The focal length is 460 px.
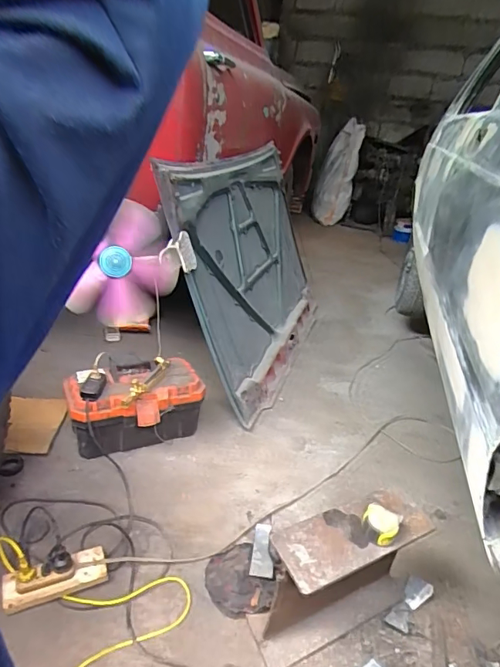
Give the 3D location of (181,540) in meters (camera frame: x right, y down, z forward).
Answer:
(-0.168, 0.507, 1.129)

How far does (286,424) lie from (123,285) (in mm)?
761

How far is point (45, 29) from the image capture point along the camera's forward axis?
15.8cm

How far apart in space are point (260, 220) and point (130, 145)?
1.87m

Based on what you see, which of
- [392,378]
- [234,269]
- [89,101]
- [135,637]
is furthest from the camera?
[392,378]

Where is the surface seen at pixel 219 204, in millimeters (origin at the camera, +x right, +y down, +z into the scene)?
(-106, -450, 1602)

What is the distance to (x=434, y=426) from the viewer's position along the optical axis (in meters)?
1.67

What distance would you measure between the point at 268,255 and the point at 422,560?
1.34m

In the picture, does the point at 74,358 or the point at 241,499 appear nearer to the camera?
the point at 241,499

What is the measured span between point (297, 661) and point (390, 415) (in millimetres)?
1005

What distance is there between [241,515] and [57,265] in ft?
3.75

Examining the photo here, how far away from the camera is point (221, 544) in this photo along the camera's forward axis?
112.4 centimetres

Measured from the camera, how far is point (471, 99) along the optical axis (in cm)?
224.4

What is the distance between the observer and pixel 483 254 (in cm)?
77.2

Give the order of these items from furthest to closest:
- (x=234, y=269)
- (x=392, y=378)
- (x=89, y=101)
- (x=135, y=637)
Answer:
(x=392, y=378)
(x=234, y=269)
(x=135, y=637)
(x=89, y=101)

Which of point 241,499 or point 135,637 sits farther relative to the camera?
point 241,499

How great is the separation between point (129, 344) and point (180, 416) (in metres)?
0.73

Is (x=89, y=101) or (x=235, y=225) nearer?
(x=89, y=101)

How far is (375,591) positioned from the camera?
3.437 feet

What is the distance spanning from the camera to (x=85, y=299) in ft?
3.53

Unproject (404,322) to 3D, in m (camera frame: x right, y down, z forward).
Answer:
(0.837, -0.061, 2.489)

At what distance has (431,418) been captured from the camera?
5.686 feet

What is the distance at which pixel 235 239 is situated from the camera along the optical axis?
1.74m
